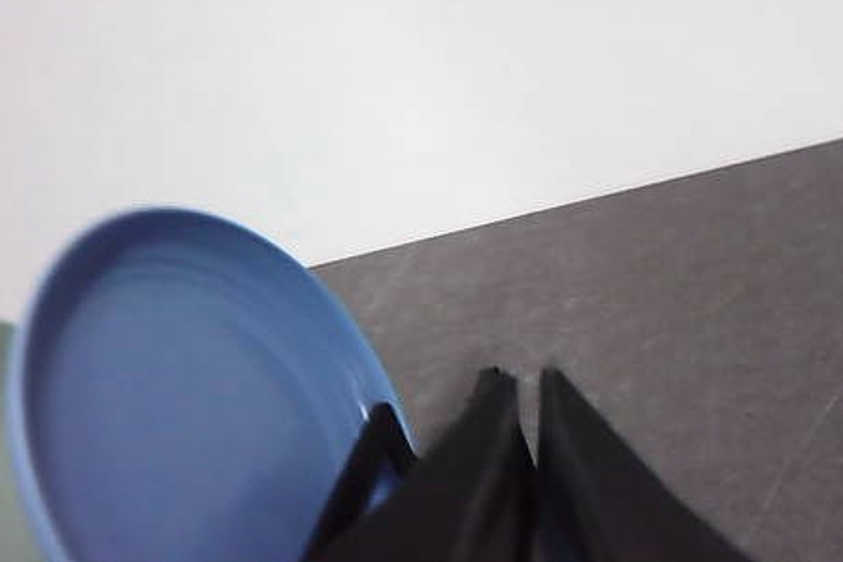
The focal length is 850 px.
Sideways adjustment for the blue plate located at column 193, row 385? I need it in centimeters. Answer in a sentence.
Seen from the wrist camera, the blue plate is offset from the fingertips by 13.2 cm to the left.
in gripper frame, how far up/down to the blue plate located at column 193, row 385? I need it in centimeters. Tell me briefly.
The gripper should go 12.0 cm down.
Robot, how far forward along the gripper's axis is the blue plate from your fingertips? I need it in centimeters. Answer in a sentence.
The remaining forward travel before the fingers are even with the blue plate is 18.4 cm.
